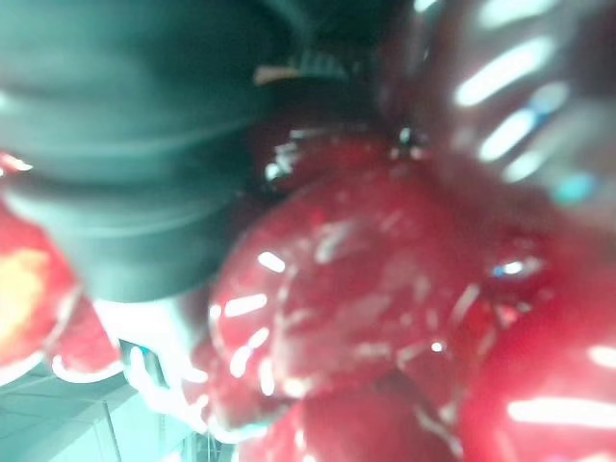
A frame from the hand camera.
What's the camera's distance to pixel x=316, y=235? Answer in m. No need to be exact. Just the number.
0.10
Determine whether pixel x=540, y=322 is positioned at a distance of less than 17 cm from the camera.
Yes.
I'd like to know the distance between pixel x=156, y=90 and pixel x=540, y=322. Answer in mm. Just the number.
131
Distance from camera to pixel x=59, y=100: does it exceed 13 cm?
No.
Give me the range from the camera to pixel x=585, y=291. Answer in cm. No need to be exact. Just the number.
9
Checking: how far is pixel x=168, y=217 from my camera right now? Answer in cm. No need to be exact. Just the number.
7
